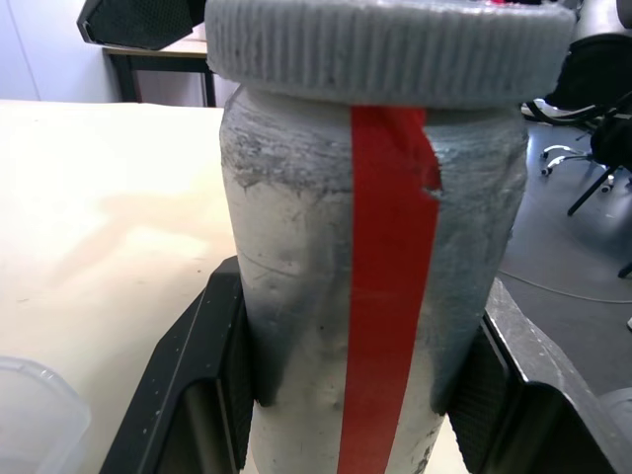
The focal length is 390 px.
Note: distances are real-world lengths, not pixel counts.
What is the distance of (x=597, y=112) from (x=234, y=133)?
1.112 ft

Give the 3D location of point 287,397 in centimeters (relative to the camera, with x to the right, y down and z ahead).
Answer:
(-0.5, 2.8, 6.9)

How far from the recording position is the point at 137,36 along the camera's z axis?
99 millimetres

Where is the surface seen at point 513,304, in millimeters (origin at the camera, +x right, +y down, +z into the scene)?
(35, 12, 69)

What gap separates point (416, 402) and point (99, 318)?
19.0 centimetres

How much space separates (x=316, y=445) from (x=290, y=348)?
0.024 meters

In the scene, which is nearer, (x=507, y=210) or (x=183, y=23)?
(x=507, y=210)

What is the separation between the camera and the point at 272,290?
60 millimetres

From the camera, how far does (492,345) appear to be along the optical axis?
6.2cm

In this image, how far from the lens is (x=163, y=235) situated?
10.84 inches

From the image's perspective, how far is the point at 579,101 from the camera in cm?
28.2

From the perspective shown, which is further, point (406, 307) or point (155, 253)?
point (155, 253)

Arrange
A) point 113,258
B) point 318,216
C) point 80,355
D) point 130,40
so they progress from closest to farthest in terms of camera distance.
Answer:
point 318,216, point 130,40, point 80,355, point 113,258

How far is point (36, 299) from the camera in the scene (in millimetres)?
215

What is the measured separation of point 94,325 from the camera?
19.9 centimetres

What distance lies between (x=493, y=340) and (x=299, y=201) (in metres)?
0.039

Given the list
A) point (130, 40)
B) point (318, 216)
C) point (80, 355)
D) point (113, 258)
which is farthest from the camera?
point (113, 258)

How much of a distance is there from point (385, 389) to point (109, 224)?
279mm

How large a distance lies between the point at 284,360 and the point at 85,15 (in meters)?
0.104

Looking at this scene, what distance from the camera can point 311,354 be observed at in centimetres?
6.1

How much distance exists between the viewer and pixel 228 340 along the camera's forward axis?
0.206 ft

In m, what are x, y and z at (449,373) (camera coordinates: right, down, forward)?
(0.023, 0.023, 0.066)

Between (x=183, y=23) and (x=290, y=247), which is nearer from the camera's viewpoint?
(x=290, y=247)
